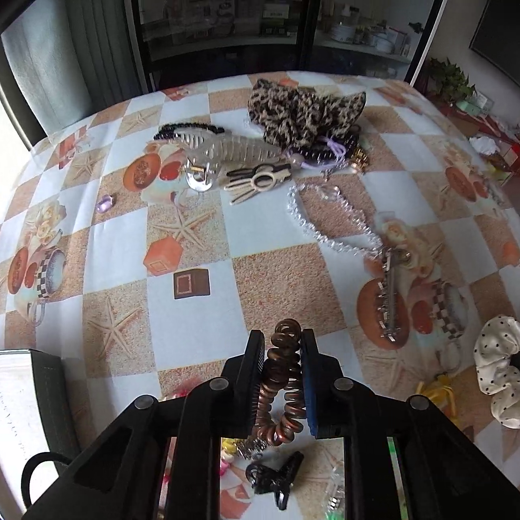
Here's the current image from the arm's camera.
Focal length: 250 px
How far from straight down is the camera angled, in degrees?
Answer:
26
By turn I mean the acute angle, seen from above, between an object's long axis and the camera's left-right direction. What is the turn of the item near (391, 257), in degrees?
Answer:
68
